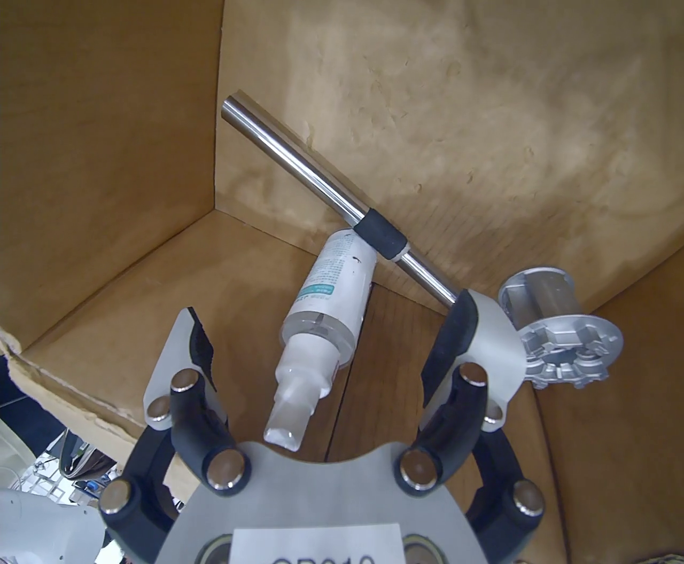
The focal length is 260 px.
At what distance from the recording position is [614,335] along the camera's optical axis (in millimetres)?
123

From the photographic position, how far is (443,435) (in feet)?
0.206

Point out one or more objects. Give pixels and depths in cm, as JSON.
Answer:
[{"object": "white spray bottle", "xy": [331, 288], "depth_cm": 13.6}, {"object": "shiny metal rod", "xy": [298, 160], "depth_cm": 15.8}]

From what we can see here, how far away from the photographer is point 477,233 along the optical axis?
0.166 m

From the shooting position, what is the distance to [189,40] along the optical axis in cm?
11.7

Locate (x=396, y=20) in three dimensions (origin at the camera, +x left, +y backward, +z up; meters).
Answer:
(-0.028, -0.115, 0.122)

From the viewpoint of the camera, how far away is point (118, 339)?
0.122 meters

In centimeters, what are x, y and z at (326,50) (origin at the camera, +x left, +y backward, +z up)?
(0.6, -12.9, 11.8)

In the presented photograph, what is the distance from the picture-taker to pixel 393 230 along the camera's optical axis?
170 mm

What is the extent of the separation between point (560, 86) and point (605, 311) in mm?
148

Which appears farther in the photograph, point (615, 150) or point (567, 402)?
point (567, 402)

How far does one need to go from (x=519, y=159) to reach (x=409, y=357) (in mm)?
134

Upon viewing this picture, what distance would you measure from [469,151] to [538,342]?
11.0 cm

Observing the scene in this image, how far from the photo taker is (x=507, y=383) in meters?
0.078

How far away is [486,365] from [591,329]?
94mm

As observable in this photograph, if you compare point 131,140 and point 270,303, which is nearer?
point 131,140

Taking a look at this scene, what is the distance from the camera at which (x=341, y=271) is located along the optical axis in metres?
0.148
